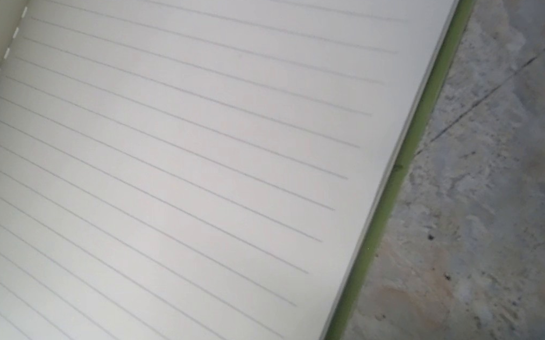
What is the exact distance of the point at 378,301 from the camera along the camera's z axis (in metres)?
0.100

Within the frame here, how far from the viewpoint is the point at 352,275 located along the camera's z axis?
0.336 feet

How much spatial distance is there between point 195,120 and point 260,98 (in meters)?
0.024

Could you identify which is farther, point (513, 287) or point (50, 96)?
point (50, 96)

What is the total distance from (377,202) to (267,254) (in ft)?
0.116

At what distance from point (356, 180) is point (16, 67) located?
0.145 meters

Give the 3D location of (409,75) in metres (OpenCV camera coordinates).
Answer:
(0.040, -0.025, 0.111)

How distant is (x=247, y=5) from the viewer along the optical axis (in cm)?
13.0

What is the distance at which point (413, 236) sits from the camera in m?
0.102

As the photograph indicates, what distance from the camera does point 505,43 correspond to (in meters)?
0.109

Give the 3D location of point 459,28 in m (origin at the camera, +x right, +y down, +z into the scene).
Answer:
(0.054, -0.037, 0.112)

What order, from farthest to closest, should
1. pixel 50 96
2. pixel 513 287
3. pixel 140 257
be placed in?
1. pixel 50 96
2. pixel 140 257
3. pixel 513 287

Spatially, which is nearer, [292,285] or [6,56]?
[292,285]

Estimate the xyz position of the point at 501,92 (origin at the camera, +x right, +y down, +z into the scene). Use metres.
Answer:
(0.063, -0.019, 0.106)

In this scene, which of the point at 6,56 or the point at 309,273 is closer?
the point at 309,273

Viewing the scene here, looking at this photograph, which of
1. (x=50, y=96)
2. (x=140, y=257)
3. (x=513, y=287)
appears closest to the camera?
(x=513, y=287)

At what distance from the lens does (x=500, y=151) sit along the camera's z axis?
10.2cm

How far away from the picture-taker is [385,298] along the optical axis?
0.099 metres

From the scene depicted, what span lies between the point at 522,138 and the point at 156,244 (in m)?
0.112

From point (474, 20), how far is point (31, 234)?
0.543 feet

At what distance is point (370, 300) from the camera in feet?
0.328

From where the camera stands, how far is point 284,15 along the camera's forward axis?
0.411 ft

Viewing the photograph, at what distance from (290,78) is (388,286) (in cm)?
6.6
